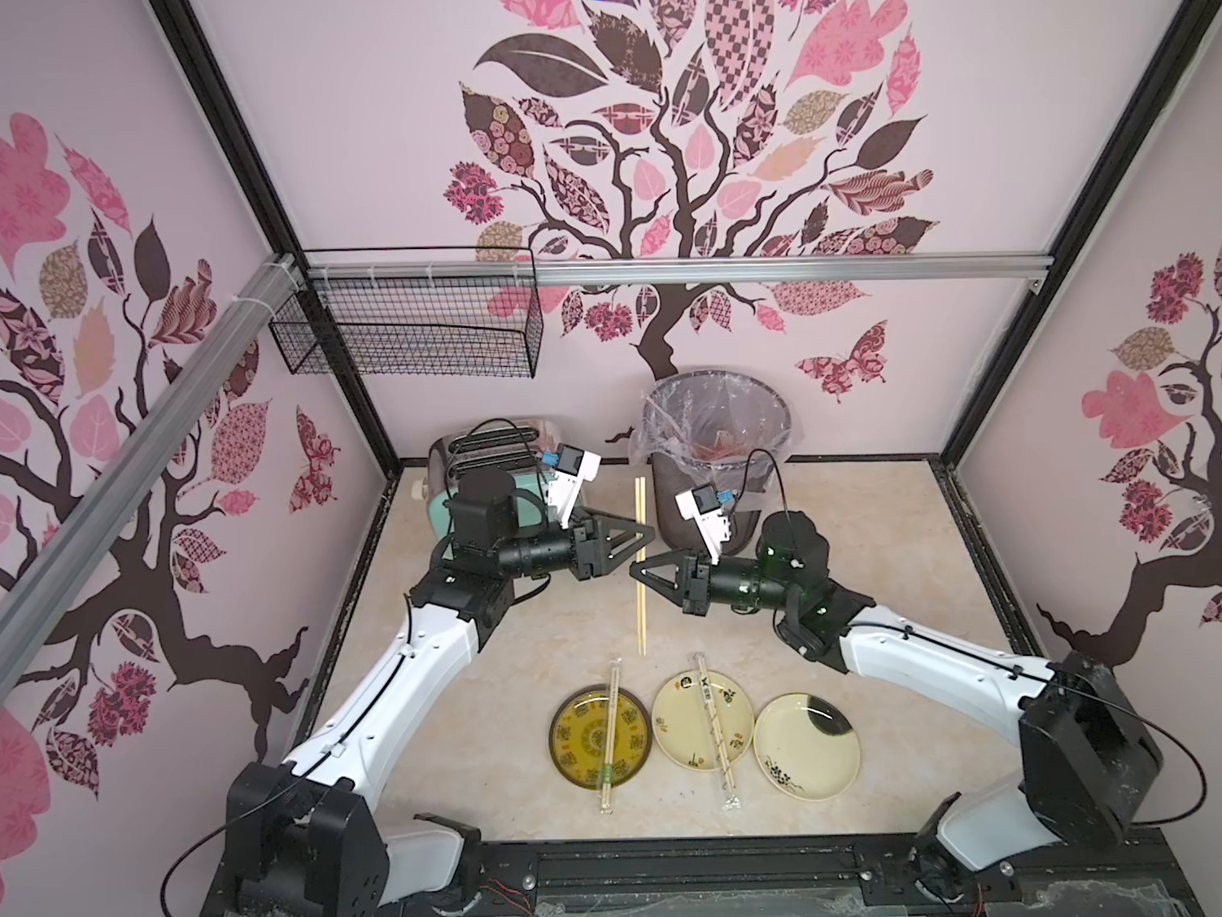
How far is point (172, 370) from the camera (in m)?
0.701
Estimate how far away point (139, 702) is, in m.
0.656
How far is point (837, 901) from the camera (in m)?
0.735
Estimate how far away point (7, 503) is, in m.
0.524
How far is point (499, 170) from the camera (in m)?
0.841
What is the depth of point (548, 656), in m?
0.962
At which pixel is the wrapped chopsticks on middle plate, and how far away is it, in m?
(722, 744), 0.845 m
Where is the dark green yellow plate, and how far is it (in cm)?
(576, 731), 87.5 cm
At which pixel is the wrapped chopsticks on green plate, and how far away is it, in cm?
(616, 669), 91.7 cm
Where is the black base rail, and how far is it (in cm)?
(509, 875), 75.1 cm
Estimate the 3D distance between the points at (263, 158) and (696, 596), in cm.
84.0
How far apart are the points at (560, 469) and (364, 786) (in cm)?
35.0
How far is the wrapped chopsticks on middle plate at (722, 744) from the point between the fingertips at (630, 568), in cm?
31.7
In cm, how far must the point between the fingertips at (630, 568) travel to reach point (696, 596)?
10.0
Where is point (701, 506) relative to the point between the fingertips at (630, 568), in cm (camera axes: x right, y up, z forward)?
8.3, 7.5, -4.7
